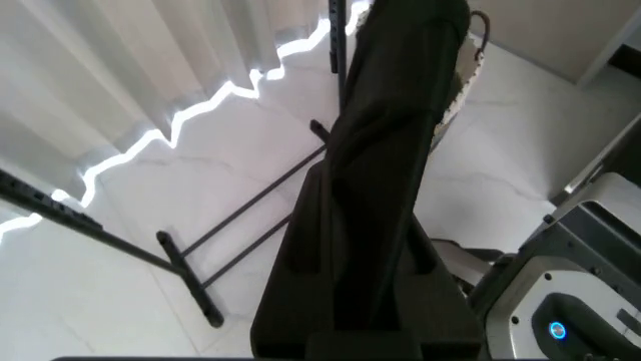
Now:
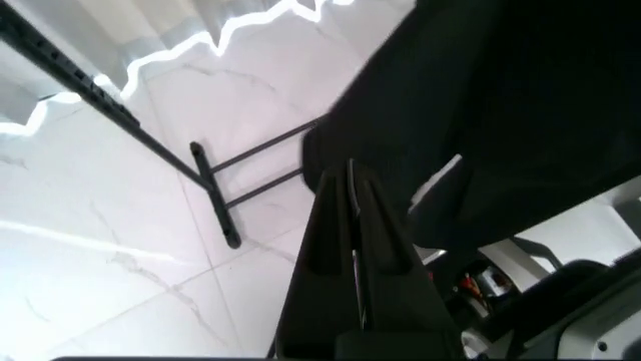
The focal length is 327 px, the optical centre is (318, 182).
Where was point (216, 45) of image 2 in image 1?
[169, 139]
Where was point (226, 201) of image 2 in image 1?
[201, 281]
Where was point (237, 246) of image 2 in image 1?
[220, 324]
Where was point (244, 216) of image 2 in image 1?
[222, 291]
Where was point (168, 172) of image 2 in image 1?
[139, 267]
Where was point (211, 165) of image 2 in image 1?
[181, 250]
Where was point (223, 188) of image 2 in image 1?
[196, 269]
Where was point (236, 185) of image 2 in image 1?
[209, 262]
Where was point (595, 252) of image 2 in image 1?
hidden
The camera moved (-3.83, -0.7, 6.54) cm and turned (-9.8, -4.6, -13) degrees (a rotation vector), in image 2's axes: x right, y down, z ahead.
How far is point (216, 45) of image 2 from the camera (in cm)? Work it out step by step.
Same point in image 1: (169, 139)
Lens distortion: small
With the camera's turn undone = (169, 139) rotated by (9.8, 4.6, 13) degrees = (213, 52)
Shift in y = 52 − 45 = 7 px, too small to triangulate
Estimated depth ≈ 125.0 cm
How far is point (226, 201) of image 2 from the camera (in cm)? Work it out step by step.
Same point in image 1: (201, 281)
Lens distortion: small
With the camera's turn undone = (201, 281) rotated by (9.8, 4.6, 13) degrees = (221, 197)
Shift in x = 221 − 226 = -5 px, too small to triangulate
Estimated depth ≈ 107.8 cm
